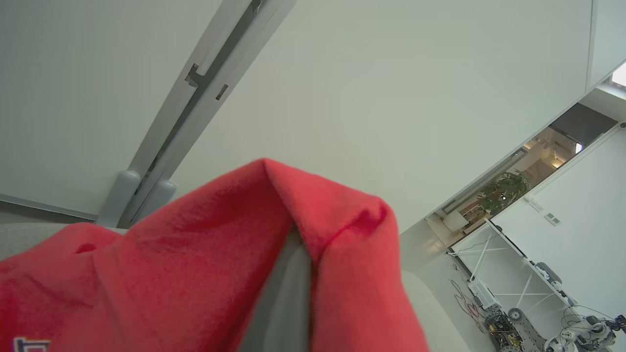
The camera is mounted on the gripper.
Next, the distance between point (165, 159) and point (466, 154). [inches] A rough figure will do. Roughly 37 in.
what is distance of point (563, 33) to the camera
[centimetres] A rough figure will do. Roughly 56 cm.
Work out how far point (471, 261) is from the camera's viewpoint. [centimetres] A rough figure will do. Roughly 290 cm.
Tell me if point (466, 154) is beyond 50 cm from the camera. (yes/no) Yes.
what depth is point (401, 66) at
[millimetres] Roughly 532 mm.
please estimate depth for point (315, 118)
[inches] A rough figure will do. Roughly 22 in.
